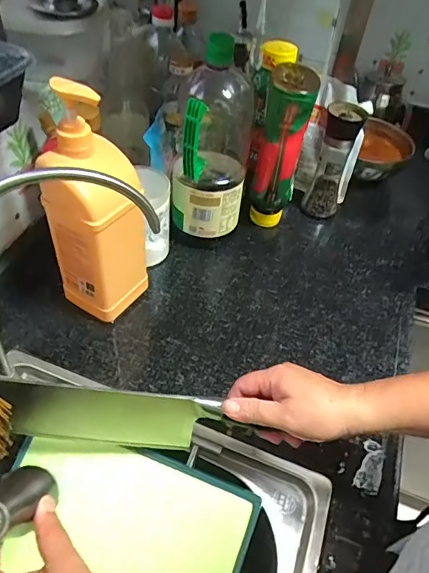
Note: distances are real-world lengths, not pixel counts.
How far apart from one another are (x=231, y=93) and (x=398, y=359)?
40.5 centimetres

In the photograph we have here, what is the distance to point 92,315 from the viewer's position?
595mm

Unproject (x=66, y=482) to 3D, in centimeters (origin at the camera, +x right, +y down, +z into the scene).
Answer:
(-16.1, 21.4, 49.1)

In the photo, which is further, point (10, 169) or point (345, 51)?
point (345, 51)

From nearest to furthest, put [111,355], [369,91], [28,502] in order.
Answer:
[28,502] < [111,355] < [369,91]

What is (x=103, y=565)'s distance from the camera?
1.525 feet

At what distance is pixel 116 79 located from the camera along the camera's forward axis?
657 millimetres

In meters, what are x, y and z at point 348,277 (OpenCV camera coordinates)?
(0.206, -0.013, 0.695)

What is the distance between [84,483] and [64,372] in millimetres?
129

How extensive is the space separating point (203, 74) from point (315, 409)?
0.419m

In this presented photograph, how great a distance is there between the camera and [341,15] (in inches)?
28.95

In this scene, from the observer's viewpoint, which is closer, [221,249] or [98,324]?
[98,324]

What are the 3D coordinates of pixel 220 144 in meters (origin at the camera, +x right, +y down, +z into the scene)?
(0.008, -0.197, 0.626)

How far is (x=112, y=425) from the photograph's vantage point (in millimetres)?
446

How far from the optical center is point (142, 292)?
61.6cm

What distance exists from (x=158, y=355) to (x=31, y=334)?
165 millimetres

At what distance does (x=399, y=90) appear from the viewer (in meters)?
0.921

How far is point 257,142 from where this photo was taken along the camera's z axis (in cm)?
76.3

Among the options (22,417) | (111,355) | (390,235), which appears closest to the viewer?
(22,417)

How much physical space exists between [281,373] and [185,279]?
0.958ft

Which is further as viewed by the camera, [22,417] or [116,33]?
[116,33]

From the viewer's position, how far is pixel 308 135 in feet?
2.575

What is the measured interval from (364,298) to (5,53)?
0.547 meters
